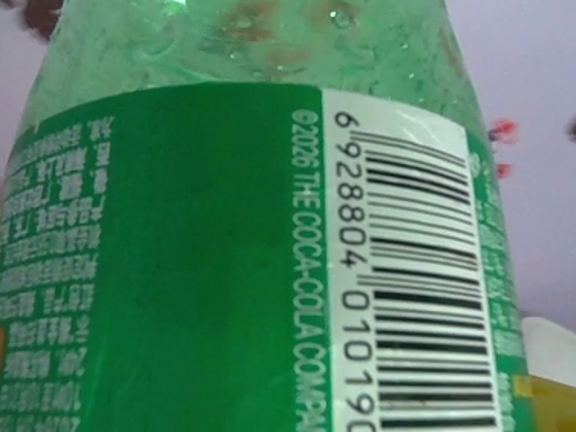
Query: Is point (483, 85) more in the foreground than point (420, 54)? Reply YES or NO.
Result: NO
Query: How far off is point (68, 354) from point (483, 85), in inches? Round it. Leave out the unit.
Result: 19
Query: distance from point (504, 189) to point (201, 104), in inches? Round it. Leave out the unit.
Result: 22
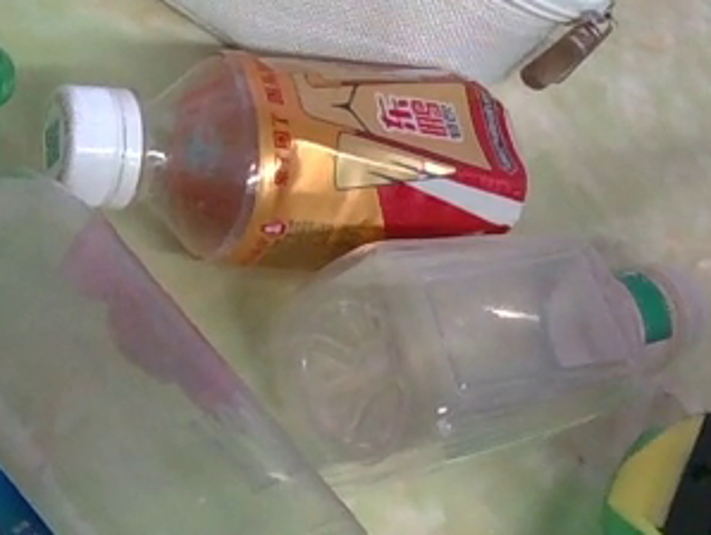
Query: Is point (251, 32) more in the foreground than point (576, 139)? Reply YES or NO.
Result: YES
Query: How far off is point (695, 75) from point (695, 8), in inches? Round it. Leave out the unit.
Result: 2
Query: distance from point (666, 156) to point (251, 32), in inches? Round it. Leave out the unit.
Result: 9
